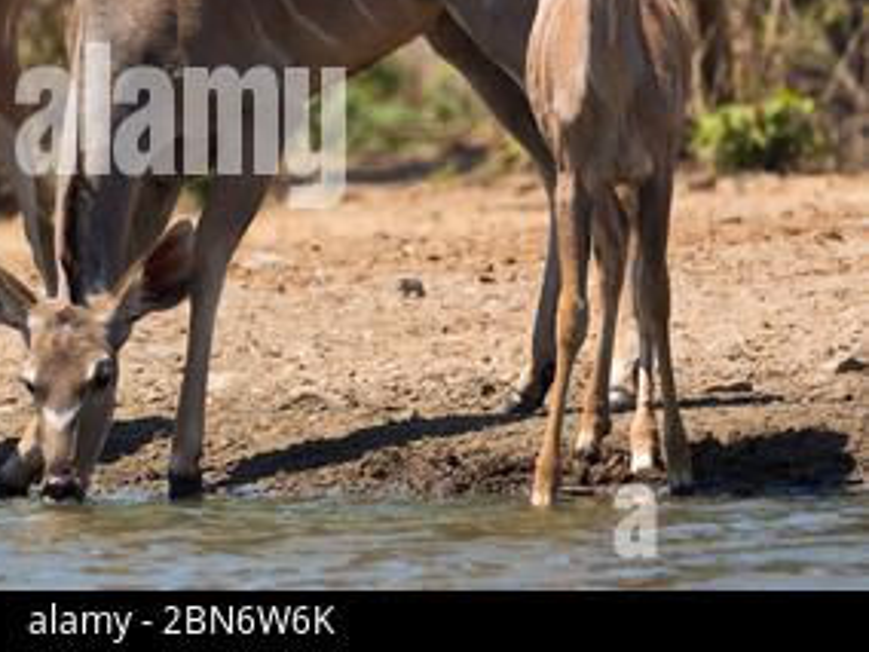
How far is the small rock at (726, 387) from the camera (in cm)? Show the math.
Opposite edges: (705, 389), (753, 385)
Real span ≈ 12.5 cm
Span in the image = √((753 − 705)² + (389 − 385)²) = 48 px
Focal length ≈ 6340 px
Depth = focal length × real span ÷ span in the image = 6340 × 12.5 ÷ 48 = 1651.0 cm
